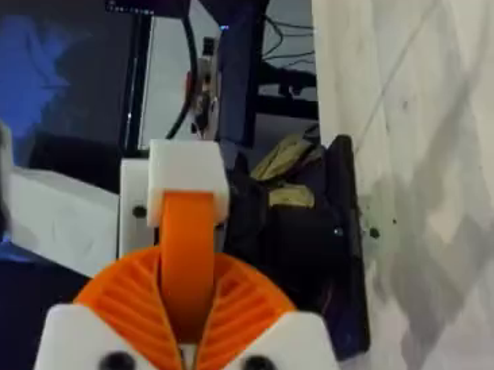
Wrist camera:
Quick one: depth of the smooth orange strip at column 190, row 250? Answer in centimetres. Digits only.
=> 17.6
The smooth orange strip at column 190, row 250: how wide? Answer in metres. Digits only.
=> 0.020
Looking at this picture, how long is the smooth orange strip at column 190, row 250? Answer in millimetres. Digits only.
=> 55
